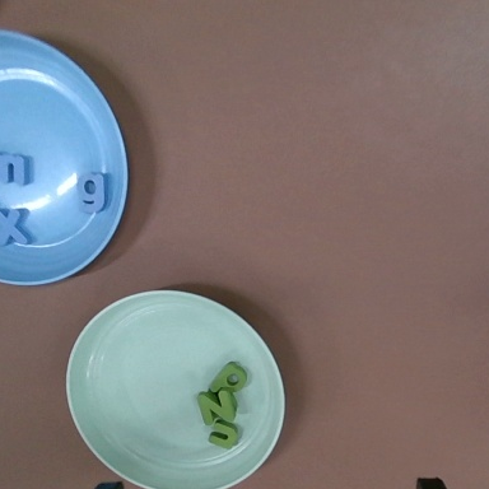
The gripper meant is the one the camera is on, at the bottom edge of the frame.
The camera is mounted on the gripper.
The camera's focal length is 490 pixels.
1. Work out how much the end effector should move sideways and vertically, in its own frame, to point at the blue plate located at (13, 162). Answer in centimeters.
23.3 centimeters to the left, 15.2 centimeters up.
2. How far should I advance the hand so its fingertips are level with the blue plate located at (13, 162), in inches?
10.6 inches.
